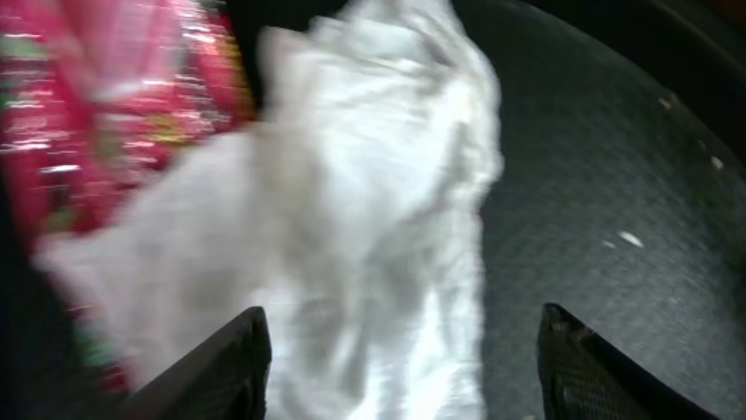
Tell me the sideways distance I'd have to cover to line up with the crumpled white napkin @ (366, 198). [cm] 0.9 centimeters left.
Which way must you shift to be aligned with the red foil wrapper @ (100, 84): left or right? Left.
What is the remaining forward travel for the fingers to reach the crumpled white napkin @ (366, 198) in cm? 3.0 centimeters.
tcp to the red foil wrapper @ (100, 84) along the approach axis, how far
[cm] 2.9 centimeters.
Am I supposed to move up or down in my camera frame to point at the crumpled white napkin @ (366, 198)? Up.
